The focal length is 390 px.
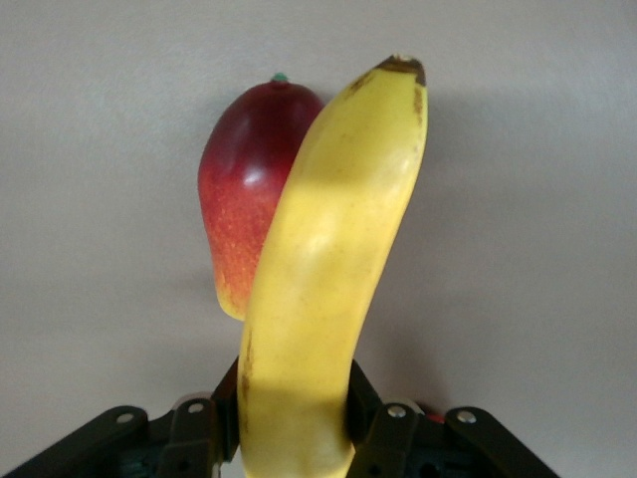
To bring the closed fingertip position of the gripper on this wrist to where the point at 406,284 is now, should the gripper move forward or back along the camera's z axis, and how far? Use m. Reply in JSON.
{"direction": "forward", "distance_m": 0.080}

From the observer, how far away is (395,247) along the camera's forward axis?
0.777ft

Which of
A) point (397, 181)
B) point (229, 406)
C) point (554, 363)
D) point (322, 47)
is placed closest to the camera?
point (397, 181)

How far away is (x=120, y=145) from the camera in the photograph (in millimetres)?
213

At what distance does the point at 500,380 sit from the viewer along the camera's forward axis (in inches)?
10.61

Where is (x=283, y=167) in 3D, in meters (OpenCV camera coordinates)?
(-0.016, -0.032, 0.165)

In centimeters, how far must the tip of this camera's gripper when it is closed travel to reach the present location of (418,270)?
11.5

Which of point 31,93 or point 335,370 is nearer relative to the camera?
point 335,370

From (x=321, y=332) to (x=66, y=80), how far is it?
0.200 metres

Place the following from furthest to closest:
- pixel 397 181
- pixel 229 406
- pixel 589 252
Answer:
pixel 589 252 → pixel 229 406 → pixel 397 181

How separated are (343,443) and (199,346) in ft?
0.513

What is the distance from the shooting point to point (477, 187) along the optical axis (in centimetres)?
22.7

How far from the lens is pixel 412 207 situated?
0.230 m

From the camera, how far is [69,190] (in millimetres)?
220

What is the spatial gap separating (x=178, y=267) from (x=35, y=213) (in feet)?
0.284

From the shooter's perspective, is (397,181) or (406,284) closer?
(397,181)

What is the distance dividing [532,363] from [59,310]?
1.039 ft

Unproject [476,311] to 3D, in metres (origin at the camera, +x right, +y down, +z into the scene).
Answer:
(0.101, 0.045, 0.252)

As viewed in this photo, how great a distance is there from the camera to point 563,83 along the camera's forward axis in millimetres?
211

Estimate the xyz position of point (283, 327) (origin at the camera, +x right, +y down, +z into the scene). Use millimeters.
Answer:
(-11, 23, 106)

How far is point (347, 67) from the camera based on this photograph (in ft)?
0.674

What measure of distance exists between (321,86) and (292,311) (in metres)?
0.146

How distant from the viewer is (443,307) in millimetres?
250

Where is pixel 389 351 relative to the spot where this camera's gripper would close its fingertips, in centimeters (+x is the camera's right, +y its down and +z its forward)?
(5.6, 1.0, 9.4)

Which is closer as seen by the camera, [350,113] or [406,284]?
[350,113]

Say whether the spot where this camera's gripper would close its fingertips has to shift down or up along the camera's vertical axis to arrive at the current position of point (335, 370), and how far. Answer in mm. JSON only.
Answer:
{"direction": "up", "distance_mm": 25}

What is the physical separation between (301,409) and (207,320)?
0.151 meters
